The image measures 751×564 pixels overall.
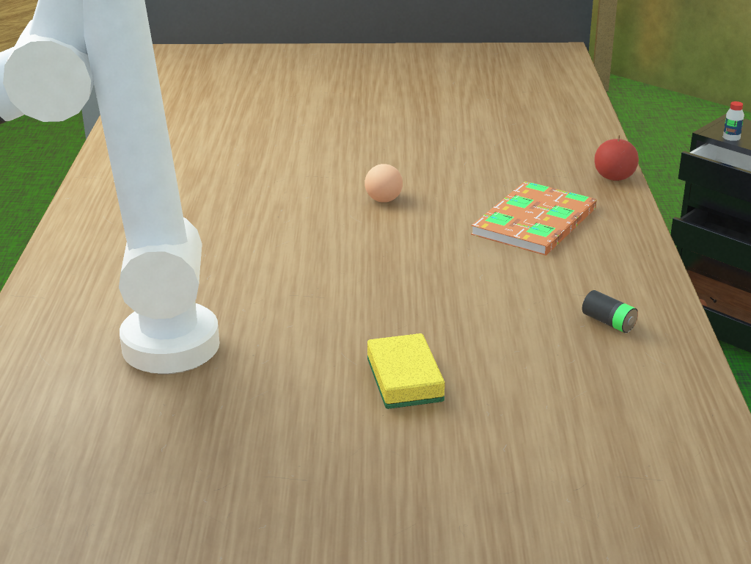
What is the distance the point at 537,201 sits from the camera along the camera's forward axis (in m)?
1.704

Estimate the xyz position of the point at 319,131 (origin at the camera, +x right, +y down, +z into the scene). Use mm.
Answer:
(-95, -256, 1977)

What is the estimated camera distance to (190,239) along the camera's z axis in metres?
1.341

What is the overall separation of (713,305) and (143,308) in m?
2.217

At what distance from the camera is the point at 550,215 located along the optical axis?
1.665 metres

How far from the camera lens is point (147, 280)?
1297 mm

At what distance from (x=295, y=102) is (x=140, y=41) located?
2.995 feet

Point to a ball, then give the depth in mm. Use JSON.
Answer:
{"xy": [383, 183], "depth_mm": 1702}

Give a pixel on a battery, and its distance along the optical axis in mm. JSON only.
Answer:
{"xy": [609, 311], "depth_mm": 1418}

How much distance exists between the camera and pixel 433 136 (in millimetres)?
1954

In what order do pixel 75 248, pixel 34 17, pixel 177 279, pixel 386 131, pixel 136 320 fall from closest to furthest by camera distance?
pixel 34 17 → pixel 177 279 → pixel 136 320 → pixel 75 248 → pixel 386 131

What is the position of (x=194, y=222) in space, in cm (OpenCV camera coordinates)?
(-26.2, -8.6, 168.6)

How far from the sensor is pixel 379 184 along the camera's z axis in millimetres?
1703

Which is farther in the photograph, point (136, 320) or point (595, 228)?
point (595, 228)

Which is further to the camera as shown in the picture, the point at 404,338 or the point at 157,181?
the point at 404,338

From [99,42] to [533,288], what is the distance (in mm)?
644

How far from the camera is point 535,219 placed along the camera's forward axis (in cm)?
165.3

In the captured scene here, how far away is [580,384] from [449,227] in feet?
1.347

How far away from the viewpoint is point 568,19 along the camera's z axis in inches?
92.21
